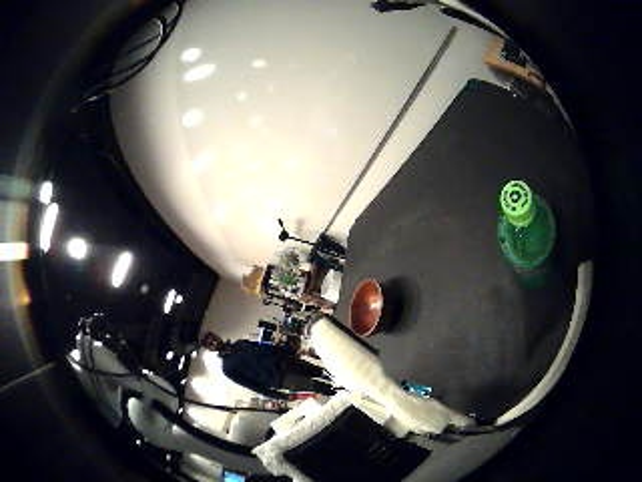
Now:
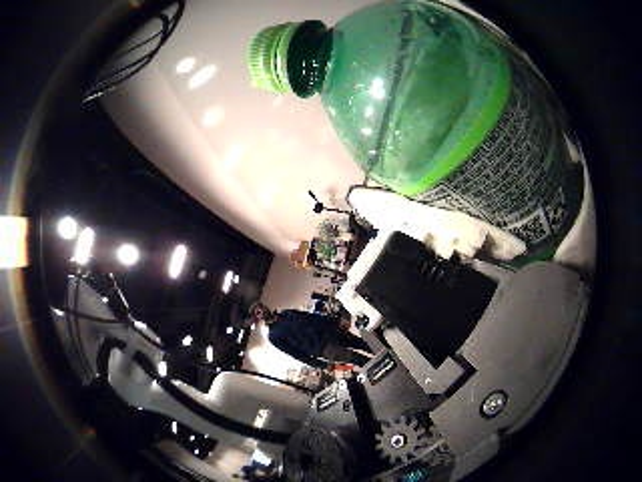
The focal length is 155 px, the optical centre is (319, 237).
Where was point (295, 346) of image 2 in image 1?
[252, 378]
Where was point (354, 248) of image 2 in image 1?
[313, 278]
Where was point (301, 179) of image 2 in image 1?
[268, 205]
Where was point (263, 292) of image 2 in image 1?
[206, 316]
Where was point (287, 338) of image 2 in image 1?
[243, 370]
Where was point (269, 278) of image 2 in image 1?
[212, 301]
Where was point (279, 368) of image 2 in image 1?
[227, 398]
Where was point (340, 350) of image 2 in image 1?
[299, 380]
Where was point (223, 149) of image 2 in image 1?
[198, 156]
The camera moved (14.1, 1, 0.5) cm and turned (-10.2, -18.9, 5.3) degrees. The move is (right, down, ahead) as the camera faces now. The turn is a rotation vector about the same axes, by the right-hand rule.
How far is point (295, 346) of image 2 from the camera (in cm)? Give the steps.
Match in image 1: (252, 378)
Lens distortion: too large to triangulate
Depth by eye ≈ 137.7 cm
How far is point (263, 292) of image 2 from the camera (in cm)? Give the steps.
Match in image 1: (206, 316)
Lens distortion: too large to triangulate
Depth by eye ≈ 593.4 cm
